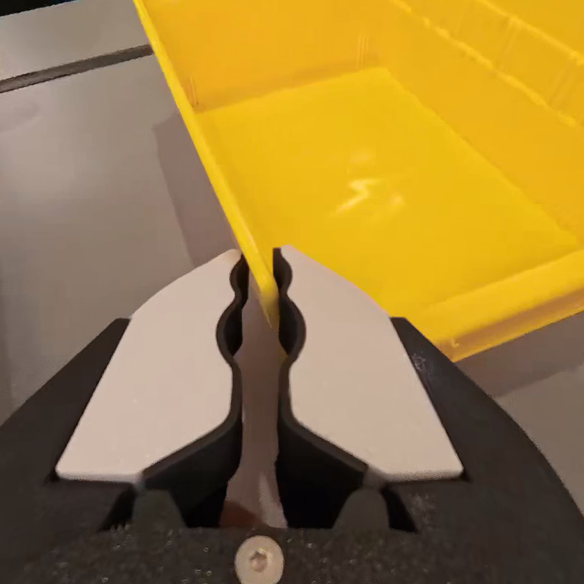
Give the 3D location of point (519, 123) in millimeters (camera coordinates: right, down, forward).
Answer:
(138, -104, 256)

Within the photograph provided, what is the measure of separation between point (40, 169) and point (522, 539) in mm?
345

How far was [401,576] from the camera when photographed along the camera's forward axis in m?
0.050

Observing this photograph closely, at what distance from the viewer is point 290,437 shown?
7.1cm

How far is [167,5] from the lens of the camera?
26.5 centimetres

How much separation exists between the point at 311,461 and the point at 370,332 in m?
0.033

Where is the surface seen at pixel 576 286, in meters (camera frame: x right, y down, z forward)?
(0.105, -0.002, 0.159)

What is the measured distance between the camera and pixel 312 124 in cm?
31.3

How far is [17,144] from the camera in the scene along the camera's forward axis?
30.6cm

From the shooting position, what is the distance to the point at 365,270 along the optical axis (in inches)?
9.46

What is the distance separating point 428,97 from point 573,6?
11.2 centimetres

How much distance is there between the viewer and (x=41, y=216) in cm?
26.2

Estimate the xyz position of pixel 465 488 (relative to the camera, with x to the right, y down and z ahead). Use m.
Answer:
(0.026, 0.029, 0.064)

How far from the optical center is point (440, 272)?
0.778 feet

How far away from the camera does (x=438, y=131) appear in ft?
1.004
